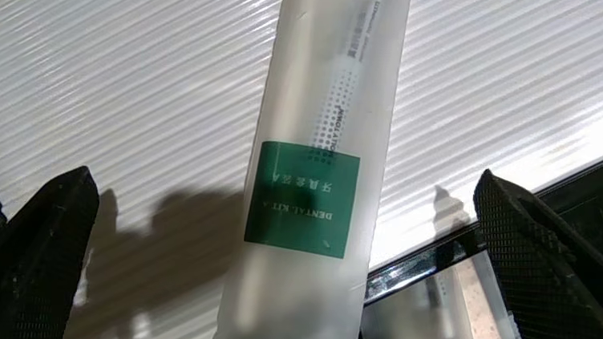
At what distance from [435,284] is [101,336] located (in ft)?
0.36

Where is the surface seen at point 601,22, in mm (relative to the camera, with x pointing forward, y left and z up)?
(168, -88, 43)

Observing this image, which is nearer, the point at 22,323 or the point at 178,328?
the point at 22,323

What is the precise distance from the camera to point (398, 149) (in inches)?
6.17

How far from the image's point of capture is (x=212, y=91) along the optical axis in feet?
0.52

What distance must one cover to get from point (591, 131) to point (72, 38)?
0.16 meters

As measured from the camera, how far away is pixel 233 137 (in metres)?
0.16

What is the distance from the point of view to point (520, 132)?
15.8cm

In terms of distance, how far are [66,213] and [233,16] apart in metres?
0.08

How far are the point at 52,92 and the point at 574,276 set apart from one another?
0.15 meters

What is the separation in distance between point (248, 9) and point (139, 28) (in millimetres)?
35

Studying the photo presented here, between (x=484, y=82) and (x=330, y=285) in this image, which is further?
(x=484, y=82)

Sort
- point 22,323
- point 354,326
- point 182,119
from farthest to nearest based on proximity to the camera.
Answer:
point 182,119 > point 354,326 > point 22,323

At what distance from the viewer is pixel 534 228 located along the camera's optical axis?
0.12 meters

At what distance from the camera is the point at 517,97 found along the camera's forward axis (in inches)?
6.32

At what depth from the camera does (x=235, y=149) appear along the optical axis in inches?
6.10

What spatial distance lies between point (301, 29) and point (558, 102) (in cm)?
7.7

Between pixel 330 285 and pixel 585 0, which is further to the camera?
pixel 585 0

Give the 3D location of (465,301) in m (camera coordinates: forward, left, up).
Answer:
(0.184, -0.056, -0.046)

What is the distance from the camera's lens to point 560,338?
0.10 metres

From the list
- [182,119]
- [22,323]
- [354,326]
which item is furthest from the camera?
[182,119]

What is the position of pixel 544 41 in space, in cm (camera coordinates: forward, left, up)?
(16.6, -7.1, 3.7)

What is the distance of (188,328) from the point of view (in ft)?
0.47
